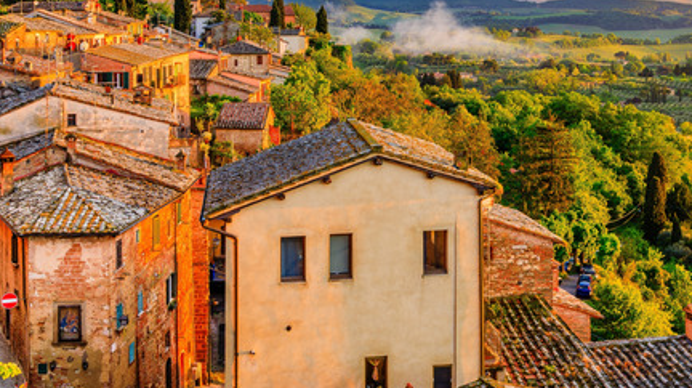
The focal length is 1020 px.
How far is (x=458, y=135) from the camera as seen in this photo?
191ft

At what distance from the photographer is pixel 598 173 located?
2880 inches

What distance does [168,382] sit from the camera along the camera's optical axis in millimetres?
30578

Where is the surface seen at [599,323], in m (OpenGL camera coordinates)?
(9.69, -4.92, -38.19)

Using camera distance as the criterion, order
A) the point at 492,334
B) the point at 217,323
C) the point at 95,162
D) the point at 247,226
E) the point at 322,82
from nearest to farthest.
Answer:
the point at 247,226 < the point at 492,334 < the point at 95,162 < the point at 217,323 < the point at 322,82

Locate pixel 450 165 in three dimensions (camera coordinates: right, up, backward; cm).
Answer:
(182, 49, -1765)

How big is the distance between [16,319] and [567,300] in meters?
14.6

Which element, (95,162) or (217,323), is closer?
(95,162)

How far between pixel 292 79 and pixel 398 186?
48641mm

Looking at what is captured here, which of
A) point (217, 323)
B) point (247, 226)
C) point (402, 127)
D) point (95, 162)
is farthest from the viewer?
point (402, 127)

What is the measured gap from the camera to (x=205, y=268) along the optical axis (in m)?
34.4

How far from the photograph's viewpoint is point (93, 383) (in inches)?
1039

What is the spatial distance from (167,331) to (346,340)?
14.6 m

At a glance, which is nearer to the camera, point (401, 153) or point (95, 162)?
point (401, 153)

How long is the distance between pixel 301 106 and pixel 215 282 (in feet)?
49.2

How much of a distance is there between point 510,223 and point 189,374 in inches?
519

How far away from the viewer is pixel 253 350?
16.6 metres

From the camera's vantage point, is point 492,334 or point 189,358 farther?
point 189,358

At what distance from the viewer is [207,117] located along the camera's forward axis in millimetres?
54396

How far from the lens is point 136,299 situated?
2756 cm

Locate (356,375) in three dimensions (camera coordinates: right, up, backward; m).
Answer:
(0.17, -3.03, -16.91)

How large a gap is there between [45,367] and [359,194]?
43.0ft

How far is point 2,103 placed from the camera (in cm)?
3579
